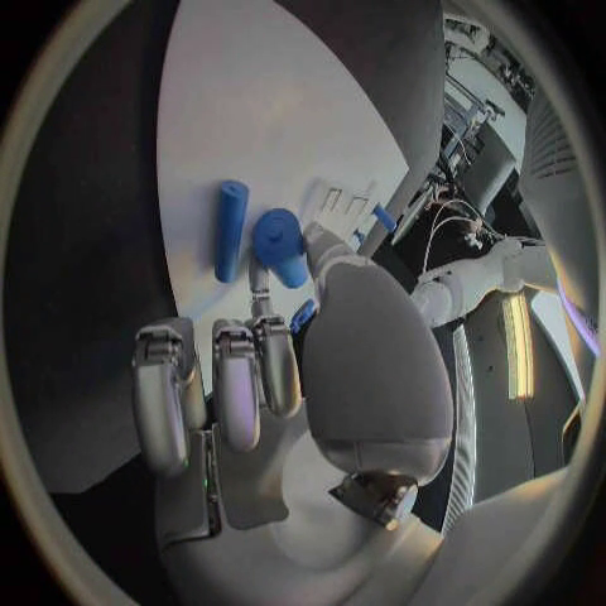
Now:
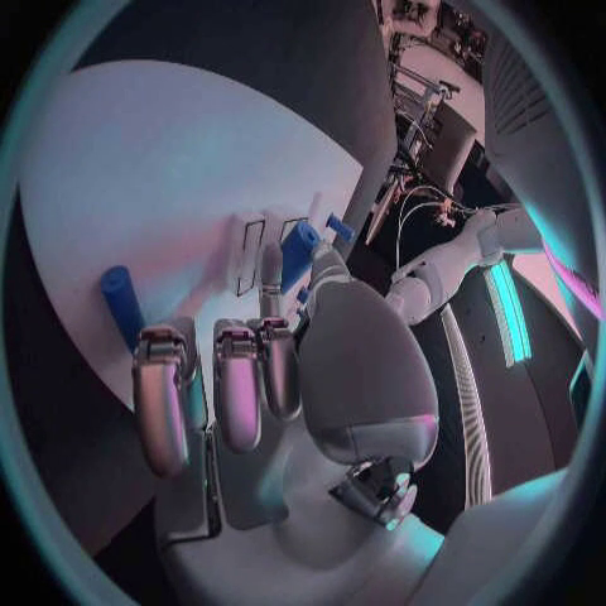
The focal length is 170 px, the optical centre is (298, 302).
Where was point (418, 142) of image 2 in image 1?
[458, 155]
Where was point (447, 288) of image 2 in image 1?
[468, 301]
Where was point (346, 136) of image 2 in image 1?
[403, 138]
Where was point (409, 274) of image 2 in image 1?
[435, 279]
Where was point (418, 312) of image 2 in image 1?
[439, 316]
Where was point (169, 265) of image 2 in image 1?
[264, 200]
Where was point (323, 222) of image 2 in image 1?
[372, 208]
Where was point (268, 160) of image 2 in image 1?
[350, 142]
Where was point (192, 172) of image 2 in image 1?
[304, 129]
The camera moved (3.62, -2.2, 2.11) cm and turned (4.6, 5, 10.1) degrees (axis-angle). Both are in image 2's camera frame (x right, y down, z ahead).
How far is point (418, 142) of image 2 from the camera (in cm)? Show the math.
Same point in image 1: (458, 155)
Lens distortion: too large to triangulate
Estimated depth ≈ 93.4 cm
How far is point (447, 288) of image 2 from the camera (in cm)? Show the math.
Same point in image 1: (468, 301)
Lens distortion: too large to triangulate
Estimated depth ≈ 29.8 cm
